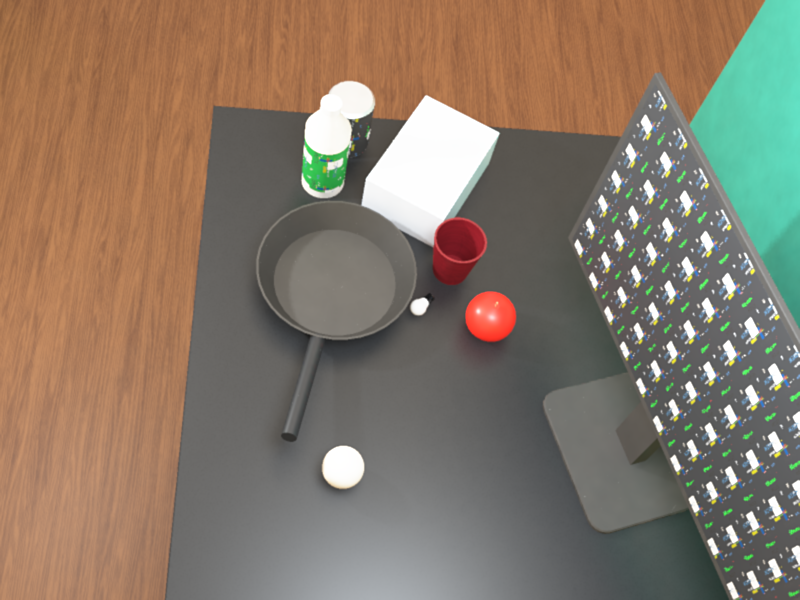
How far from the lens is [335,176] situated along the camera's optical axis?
5.074 feet

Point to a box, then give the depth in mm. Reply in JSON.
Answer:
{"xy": [429, 169], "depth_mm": 1542}

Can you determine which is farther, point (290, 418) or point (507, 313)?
point (507, 313)

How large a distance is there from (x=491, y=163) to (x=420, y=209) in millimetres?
221

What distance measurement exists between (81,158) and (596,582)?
5.478ft

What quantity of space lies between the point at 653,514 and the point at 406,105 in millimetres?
1530

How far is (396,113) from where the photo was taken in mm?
2625

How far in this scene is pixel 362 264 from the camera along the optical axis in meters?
1.536

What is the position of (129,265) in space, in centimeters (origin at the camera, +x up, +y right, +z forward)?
(8.0, -62.8, 230.2)

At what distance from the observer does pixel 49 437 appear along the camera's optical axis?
6.833ft

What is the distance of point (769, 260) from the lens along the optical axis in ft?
4.661

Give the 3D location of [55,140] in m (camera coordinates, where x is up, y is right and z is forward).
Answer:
(0.393, -0.848, 2.441)

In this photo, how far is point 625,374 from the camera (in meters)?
1.498

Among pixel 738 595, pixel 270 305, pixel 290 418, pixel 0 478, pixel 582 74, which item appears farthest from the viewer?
pixel 582 74

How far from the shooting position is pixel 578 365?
150.6 centimetres

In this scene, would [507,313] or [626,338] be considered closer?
[626,338]

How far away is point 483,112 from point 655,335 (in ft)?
4.962

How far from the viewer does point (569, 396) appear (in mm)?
1467

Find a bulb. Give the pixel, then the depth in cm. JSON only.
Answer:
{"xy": [421, 304], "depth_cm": 149.3}
